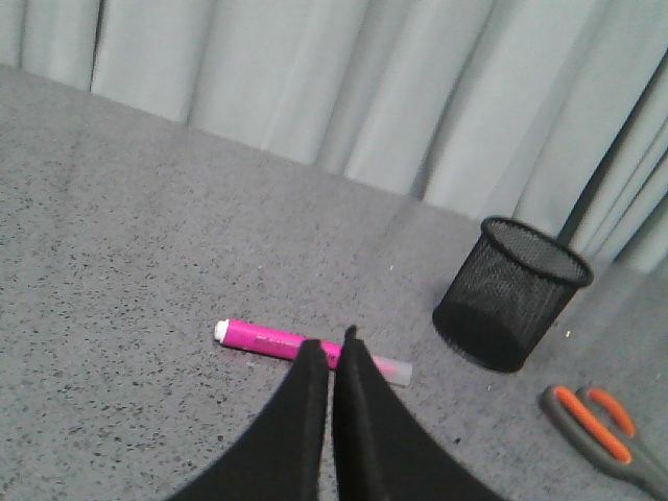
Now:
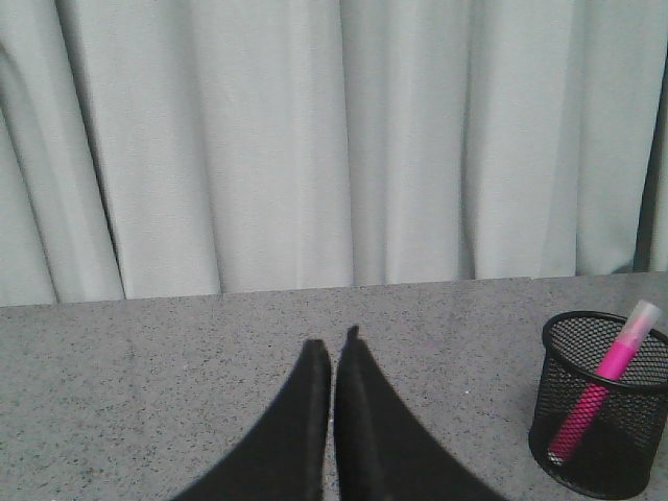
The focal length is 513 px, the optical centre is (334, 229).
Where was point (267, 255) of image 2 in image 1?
[244, 105]
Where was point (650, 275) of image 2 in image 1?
hidden
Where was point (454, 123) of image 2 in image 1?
[460, 45]
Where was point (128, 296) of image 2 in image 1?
[94, 90]
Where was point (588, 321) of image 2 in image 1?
[519, 228]
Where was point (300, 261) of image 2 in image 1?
[273, 122]
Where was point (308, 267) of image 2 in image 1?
[279, 131]
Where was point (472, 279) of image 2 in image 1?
[419, 199]
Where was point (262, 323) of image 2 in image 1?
[222, 159]
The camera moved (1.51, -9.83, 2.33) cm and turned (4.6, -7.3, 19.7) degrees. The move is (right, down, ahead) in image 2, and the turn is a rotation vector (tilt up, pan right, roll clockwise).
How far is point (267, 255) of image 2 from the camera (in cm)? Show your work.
Match in image 1: (244, 105)
Lens distortion: small
Corrected for the turn = (244, 105) rotated by (-4.6, 7.3, -19.7) degrees = (282, 174)
Shift in y = 174 − 255 = -81 px
Pixels from centre = 174 − 229 = -55 px
Depth = (focal length × move down − pixels from centre × move ahead) / shift = (513 × (-9.83) − (-55) × 2.33) / (-81) = (-5042.79 − (-128.15)) / (-81) = -4914.64 / (-81) = 60.7 cm
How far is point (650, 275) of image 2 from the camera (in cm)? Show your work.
Match in image 1: hidden, so can't triangulate
Depth by eye ≈ 65.4 cm
